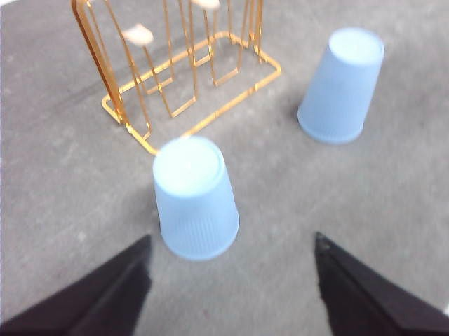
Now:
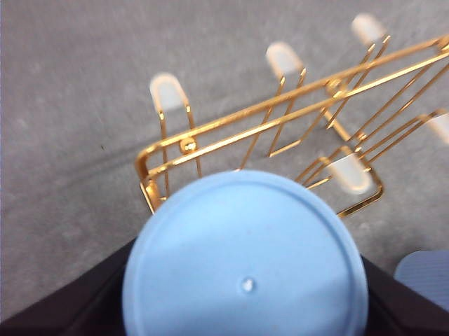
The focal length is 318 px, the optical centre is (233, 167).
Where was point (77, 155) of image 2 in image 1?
[52, 99]
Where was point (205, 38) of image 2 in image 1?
[132, 14]
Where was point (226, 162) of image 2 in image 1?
[162, 78]
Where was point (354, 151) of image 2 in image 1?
[255, 52]
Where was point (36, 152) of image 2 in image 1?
[22, 103]
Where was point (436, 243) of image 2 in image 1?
hidden
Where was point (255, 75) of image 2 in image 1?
[173, 26]
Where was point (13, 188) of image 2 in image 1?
[10, 127]
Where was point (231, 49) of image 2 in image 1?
[153, 16]
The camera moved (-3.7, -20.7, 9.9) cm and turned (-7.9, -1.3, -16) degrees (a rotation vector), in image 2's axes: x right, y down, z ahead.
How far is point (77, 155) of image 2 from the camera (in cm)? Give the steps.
In image 1: (52, 99)
Lens distortion: small
With the camera's turn undone = (52, 99) rotated by (7.9, 1.3, 16) degrees = (85, 4)
Disparity in y = 4 - 155 = -151 px
Pixels from centre = 4 - 167 = -163 px
Depth = (focal length × move down - pixels from centre × move ahead) / disparity = (318 × (-20.7) - (-163) × 9.9) / (-151) = (-6582.6 - (-1613.7)) / (-151) = -4968.9 / (-151) = 32.9 cm
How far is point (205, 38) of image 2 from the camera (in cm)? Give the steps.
In image 1: (132, 14)
Lens distortion: small
With the camera's turn undone = (132, 14) rotated by (7.9, 1.3, 16) degrees = (187, -66)
Disparity in y = -66 - 38 = -104 px
Pixels from centre = -66 - 167 = -233 px
Depth = (focal length × move down - pixels from centre × move ahead) / disparity = (318 × (-20.7) - (-233) × 9.9) / (-104) = (-6582.6 - (-2306.7)) / (-104) = -4275.9 / (-104) = 41.1 cm
